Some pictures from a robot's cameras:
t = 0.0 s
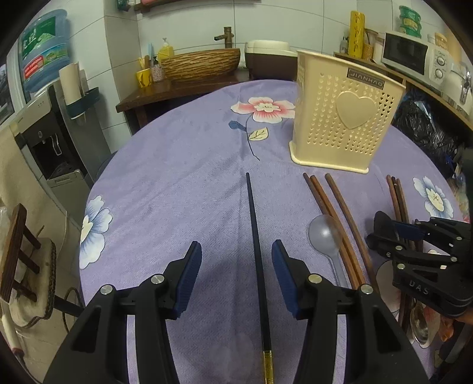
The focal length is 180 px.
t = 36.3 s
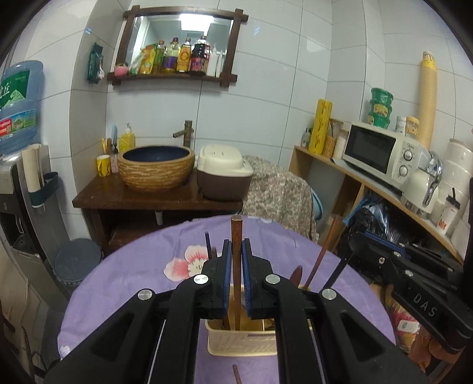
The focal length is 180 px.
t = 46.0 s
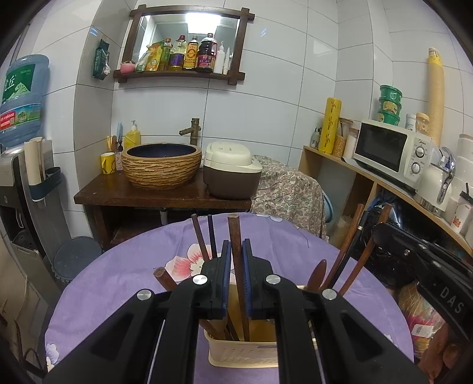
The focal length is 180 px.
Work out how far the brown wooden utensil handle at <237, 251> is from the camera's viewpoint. 4.8 inches
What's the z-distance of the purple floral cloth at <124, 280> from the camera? 11.5 inches
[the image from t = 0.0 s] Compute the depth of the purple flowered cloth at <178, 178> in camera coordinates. 9.0 inches
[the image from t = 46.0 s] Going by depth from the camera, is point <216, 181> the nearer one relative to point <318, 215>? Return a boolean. True
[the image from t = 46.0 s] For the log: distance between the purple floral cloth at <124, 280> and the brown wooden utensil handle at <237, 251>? 12.4 inches
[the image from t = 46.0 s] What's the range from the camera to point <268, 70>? 35.7 inches
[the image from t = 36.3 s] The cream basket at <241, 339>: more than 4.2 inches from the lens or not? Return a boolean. True
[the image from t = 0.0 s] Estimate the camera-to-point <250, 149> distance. 10.4 inches
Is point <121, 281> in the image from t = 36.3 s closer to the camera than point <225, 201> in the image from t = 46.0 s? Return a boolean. True
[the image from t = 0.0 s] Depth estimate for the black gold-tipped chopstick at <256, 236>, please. 6.8 inches
